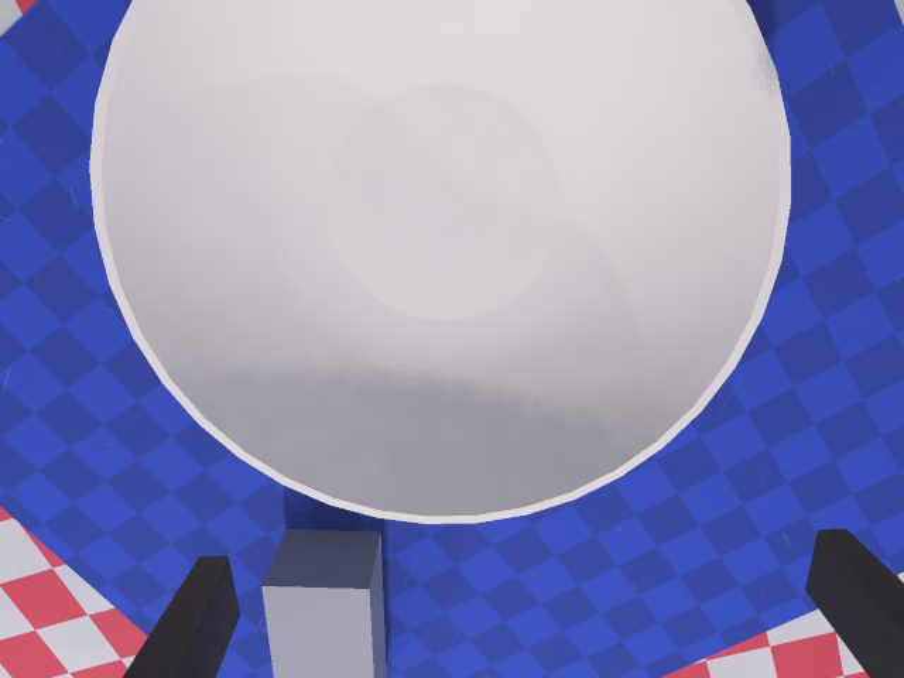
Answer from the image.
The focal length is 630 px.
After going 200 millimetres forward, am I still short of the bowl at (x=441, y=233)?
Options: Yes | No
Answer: No
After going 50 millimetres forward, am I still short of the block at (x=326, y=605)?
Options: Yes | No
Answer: Yes
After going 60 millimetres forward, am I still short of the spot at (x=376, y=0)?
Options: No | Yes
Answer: Yes
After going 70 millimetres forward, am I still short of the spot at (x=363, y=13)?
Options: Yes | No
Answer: Yes
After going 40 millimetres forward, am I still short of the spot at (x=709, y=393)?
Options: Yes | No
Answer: Yes
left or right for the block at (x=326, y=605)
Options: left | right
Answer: left
